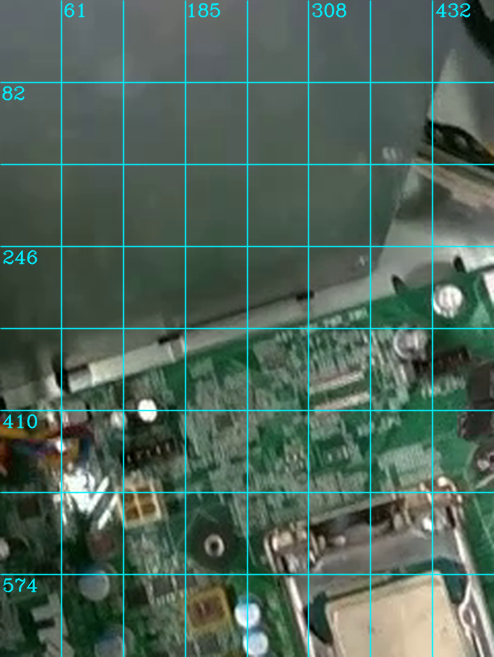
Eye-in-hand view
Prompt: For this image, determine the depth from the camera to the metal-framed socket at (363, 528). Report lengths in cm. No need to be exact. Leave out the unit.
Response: 20

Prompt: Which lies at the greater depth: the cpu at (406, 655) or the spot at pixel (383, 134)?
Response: cpu at (406, 655)

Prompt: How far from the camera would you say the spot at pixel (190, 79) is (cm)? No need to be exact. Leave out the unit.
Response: 11

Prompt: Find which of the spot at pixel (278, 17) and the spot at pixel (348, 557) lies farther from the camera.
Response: spot at pixel (348, 557)

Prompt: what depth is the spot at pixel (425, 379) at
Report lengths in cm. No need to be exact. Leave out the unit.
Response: 21

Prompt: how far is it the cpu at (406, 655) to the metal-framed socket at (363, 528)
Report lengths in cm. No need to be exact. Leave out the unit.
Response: 3

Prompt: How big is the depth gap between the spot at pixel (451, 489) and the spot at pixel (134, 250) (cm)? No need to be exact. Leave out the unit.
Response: 4

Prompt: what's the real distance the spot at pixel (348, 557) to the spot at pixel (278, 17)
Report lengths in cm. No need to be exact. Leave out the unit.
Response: 14

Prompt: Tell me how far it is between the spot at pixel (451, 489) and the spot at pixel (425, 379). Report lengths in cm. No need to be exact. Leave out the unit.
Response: 3

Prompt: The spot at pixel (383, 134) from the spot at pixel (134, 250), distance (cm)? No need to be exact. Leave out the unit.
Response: 5

